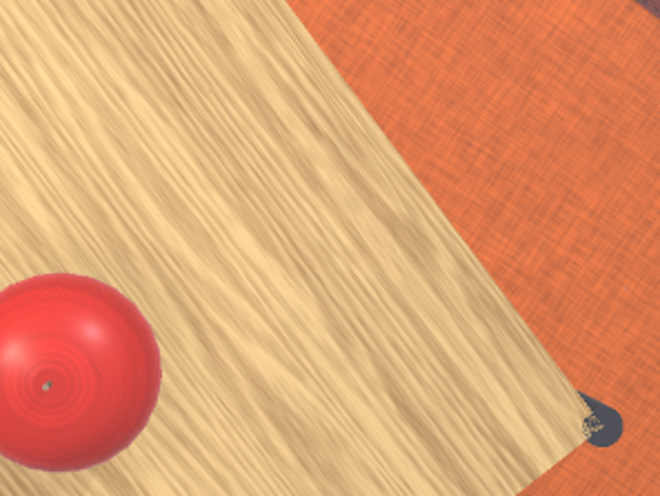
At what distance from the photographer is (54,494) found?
1.999 feet

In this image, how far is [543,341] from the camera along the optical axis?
0.824 m

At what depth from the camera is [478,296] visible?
62.1 centimetres

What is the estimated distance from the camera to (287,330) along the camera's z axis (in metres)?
0.615
